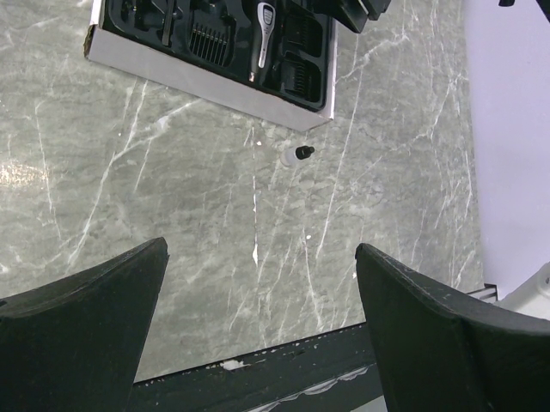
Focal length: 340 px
Q: what sideways move puts the gripper in line with the small bottle?
1. right by 28 mm 2. left by 28 mm
A: 1. right by 28 mm
Q: how far do the fingers have to go forward to get to the small bottle
1. 465 mm 2. 246 mm 3. 69 mm 4. 130 mm
A: 2. 246 mm
Q: State the lateral offset of the white cardboard box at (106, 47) with respect to the gripper tips.
1. right by 149 mm 2. left by 149 mm
A: 2. left by 149 mm
